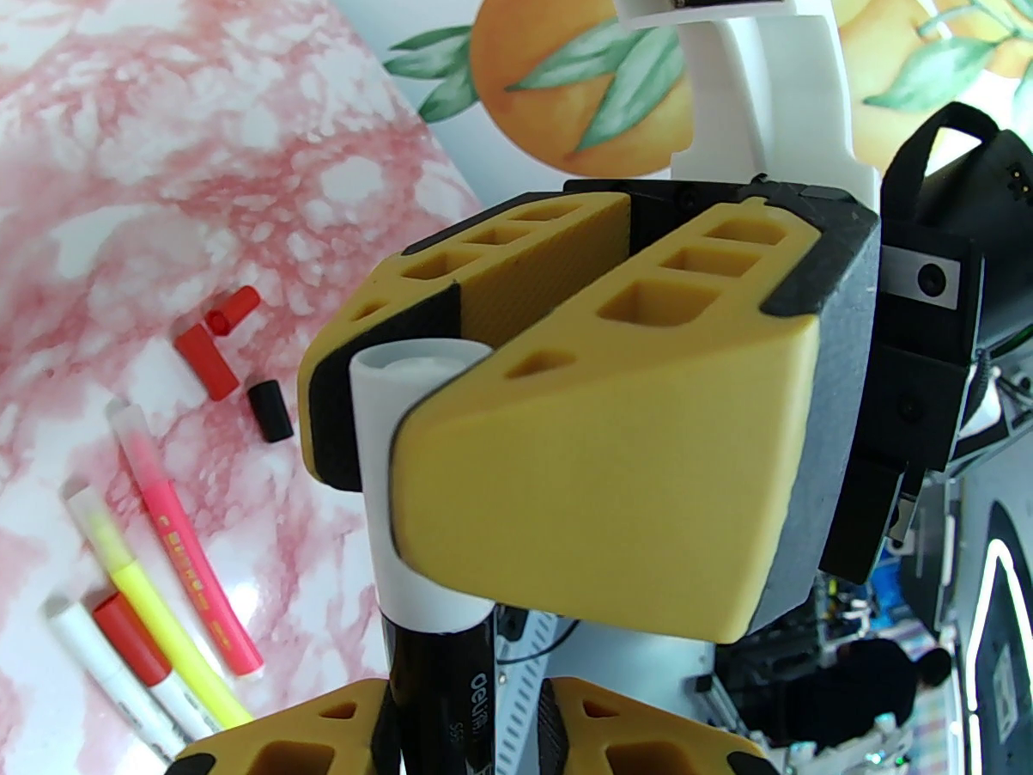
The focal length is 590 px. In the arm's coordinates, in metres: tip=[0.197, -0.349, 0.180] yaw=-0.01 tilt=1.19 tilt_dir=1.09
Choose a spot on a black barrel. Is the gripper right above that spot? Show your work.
Black barrel: at (449, 710)
Going straight down, the gripper lands at: (126, 663)
Error right in the image ≈ -0.015 m, ignoring height (the point only appears right of the landing spot because of the viewpoint)
Error up in the image ≈ -0.005 m
Image right, in the arm's axes = (cos(yaw), sin(yaw)) = (cos(-0.01), sin(-0.01)) = (1.000, -0.010)
Image up, in the arm's axes = (-sin(yaw), cos(yaw)) = (0.010, 1.000)
Move = error right · image right + error up · image up = -0.015 · (1.000, -0.010) + (-0.005) · (0.010, 1.000) = (-0.015, -0.005) m
Goal = tip + move = (0.197, -0.349) + (-0.015, -0.005) = (0.182, -0.354) m
Distance to move = √((-0.015)² + (-0.005)²) = 0.016 m
Lined up (within 0.02 m)? 0.016 < 0.02, so yes
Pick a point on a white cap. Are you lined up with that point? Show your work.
White cap: at (380, 453)
Going straight down, the gripper lands at: (126, 663)
Error right in the image ≈ -0.042 m, ignoring height (the point only appears right of the landing spot because of the viewpoint)
Error up in the image ≈ 0.019 m
Image right, in the arm's axes = (cos(yaw), sin(yaw)) = (cos(-0.01), sin(-0.01)) = (1.000, -0.010)
Image up, in the arm's axes = (-sin(yaw), cos(yaw)) = (0.010, 1.000)
Move = error right · image right + error up · image up = -0.042 · (1.000, -0.010) + 0.019 · (0.010, 1.000) = (-0.042, 0.019) m
Goal = tip + move = (0.197, -0.349) + (-0.042, 0.019) = (0.155, -0.330) m
Distance to move = √((-0.042)² + 0.019²) = 0.046 m
Lined up (within 0.02 m)? 0.046 ≥ 0.02, so no
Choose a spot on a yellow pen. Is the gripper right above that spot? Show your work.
Yellow pen: at (165, 626)
Going straight down, the gripper lands at: (126, 663)
Error right in the image ≈ 0.016 m
Error up in the image ≈ 0.018 m
Image right, in the arm's axes = (cos(yaw), sin(yaw)) = (cos(-0.01), sin(-0.01)) = (1.000, -0.010)
Image up, in the arm's axes = (-sin(yaw), cos(yaw)) = (0.010, 1.000)
Move = error right · image right + error up · image up = 0.016 · (1.000, -0.010) + 0.018 · (0.010, 1.000) = (0.016, 0.018) m
Goal = tip + move = (0.197, -0.349) + (0.016, 0.018) = (0.213, -0.331) m
Distance to move = √(0.016² + 0.018²) = 0.024 m
Lined up (within 0.02 m)? 0.024 ≥ 0.02, so no
